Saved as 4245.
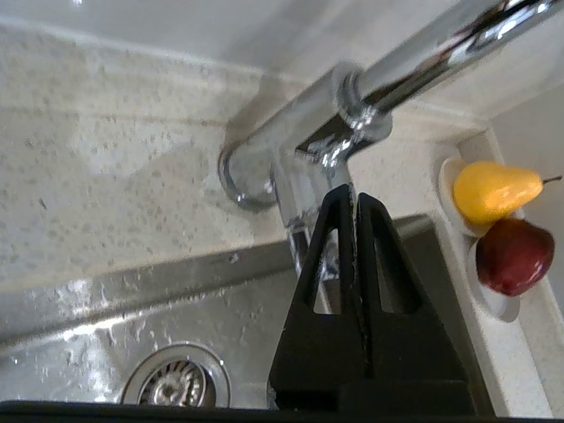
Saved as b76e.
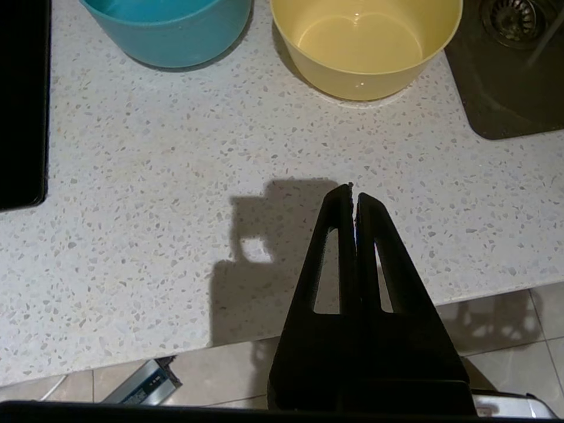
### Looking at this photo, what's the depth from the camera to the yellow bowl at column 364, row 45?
295 mm

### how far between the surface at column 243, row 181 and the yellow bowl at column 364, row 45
145 mm

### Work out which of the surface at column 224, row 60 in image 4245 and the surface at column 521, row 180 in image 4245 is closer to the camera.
the surface at column 224, row 60 in image 4245

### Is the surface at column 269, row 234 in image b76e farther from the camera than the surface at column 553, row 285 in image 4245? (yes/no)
no

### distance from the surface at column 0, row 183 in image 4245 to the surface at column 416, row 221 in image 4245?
384 mm

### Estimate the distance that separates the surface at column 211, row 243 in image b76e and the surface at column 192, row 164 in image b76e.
59 mm

